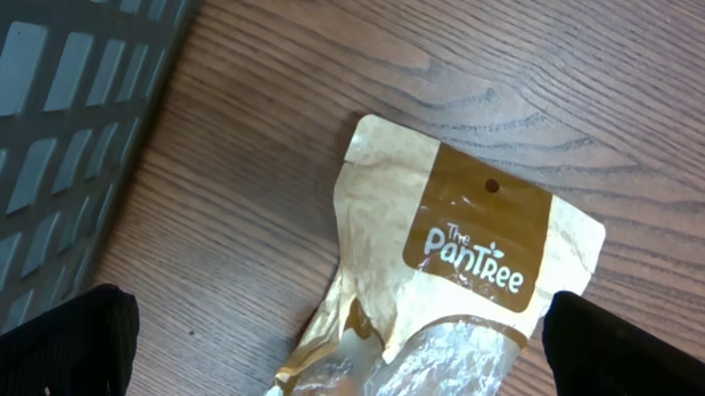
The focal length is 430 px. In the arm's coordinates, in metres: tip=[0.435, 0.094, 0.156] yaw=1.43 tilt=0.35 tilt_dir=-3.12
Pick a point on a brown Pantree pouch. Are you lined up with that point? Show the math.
Brown Pantree pouch: at (465, 243)
Going straight down, the gripper lands at: (347, 196)
Gap right in the picture ≈ 0.058 m
Gap up in the picture ≈ -0.020 m
Picture right, in the arm's axes = (cos(yaw), sin(yaw)) = (cos(1.43), sin(1.43)) = (0.140, 0.990)
Picture up, in the arm's axes = (-sin(yaw), cos(yaw)) = (-0.990, 0.140)
Move = gap right × picture right + gap up × picture up = 0.058 × (0.140, 0.990) + (-0.020) × (-0.990, 0.140) = (0.028, 0.055) m
Goal = tip + move = (0.435, 0.094) + (0.028, 0.055) = (0.463, 0.149) m
Length of the move = √(0.028² + 0.055²) = 0.062 m
Lined up (within 0.02 m)? 0.062 ≥ 0.02, so no
